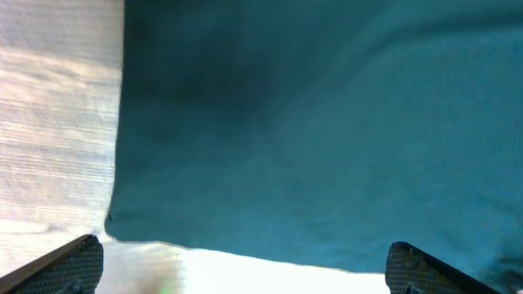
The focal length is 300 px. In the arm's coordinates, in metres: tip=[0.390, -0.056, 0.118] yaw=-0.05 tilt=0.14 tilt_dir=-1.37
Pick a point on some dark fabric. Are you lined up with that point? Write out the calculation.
Dark fabric: pixel (330, 128)
Where the gripper would land: (239, 93)
Error right in the picture ≈ 0.065 m
Error up in the picture ≈ -0.027 m
Picture right, in the arm's axes = (cos(yaw), sin(yaw)) = (cos(-0.05), sin(-0.05)) = (0.999, -0.050)
Picture up, in the arm's axes = (-sin(yaw), cos(yaw)) = (0.050, 0.999)
Move = error right · picture right + error up · picture up = 0.065 · (0.999, -0.050) + (-0.027) · (0.050, 0.999) = (0.064, -0.030) m
New position = tip + move = (0.390, -0.056) + (0.064, -0.030) = (0.454, -0.086) m
Length of the move = √(0.064² + (-0.030)²) = 0.071 m
Lined up (within 0.02 m)? 0.071 ≥ 0.02, so no
